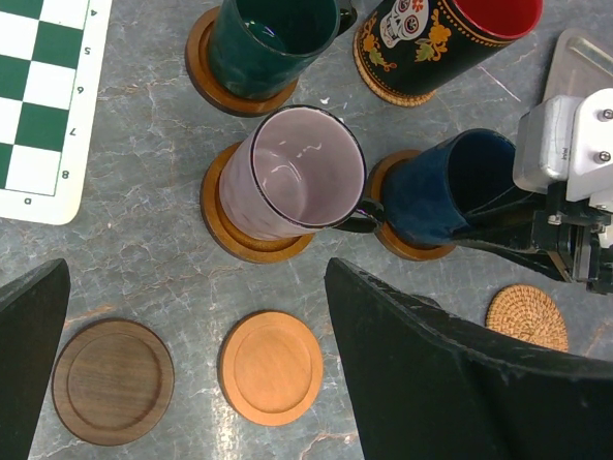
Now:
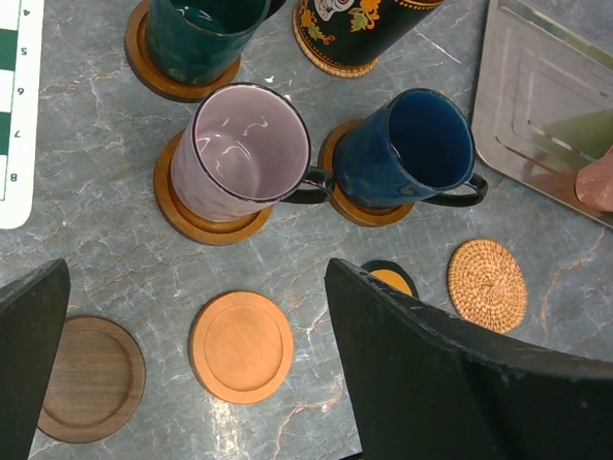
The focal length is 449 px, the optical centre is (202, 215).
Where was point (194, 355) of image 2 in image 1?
[224, 370]
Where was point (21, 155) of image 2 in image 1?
[74, 153]
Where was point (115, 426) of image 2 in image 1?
[139, 432]
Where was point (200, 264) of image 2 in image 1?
[237, 279]
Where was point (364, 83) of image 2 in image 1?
[419, 113]
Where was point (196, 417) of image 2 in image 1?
[219, 432]
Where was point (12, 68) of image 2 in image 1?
[75, 67]
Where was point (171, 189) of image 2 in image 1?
[217, 202]
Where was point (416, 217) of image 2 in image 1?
[459, 255]
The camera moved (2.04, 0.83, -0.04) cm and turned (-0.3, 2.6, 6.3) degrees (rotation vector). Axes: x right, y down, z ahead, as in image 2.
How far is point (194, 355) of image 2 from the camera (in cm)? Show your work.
Match in image 1: (224, 370)
Lens distortion: small
Corrected for the turn = (224, 370) rotated by (0.3, -2.6, -6.3) degrees = (220, 365)
Disparity in x = 220 - 194 = 26 px
Pixels from centre = 220 - 202 = 18 px
Depth = (focal length × move right - pixels from centre × move ahead) / disparity = (449 × 2.04 - 18 × (-0.04)) / 26 = (915.96 - (-0.72)) / 26 = 916.68 / 26 = 35.3 cm
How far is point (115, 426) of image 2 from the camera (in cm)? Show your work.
Match in image 1: (139, 432)
Lens distortion: small
Corrected for the turn = (139, 432) rotated by (0.3, -2.6, -6.3) degrees = (143, 437)
Disparity in x = 143 - 115 = 28 px
Pixels from centre = 143 - 202 = -59 px
Depth = (focal length × move right - pixels from centre × move ahead) / disparity = (449 × 2.04 - (-59) × (-0.04)) / 28 = (915.96 - 2.36) / 28 = 913.6 / 28 = 32.6 cm
